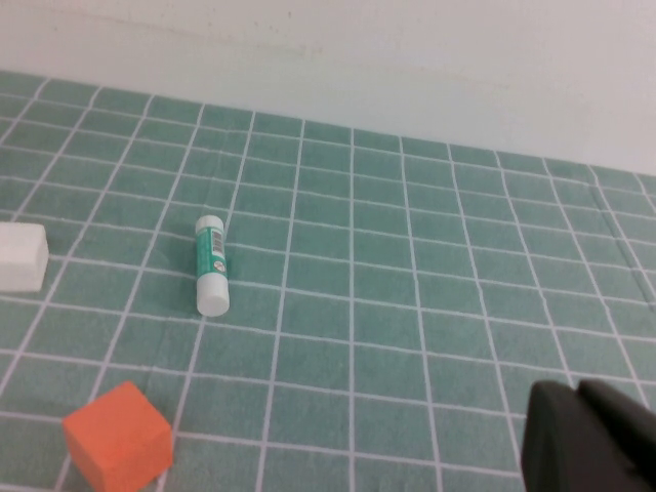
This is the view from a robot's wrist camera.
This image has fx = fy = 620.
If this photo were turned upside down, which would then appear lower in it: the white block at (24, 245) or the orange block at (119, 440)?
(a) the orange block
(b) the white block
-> b
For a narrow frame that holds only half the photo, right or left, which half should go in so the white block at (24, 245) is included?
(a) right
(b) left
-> b
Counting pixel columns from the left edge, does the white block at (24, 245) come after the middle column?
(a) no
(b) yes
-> a
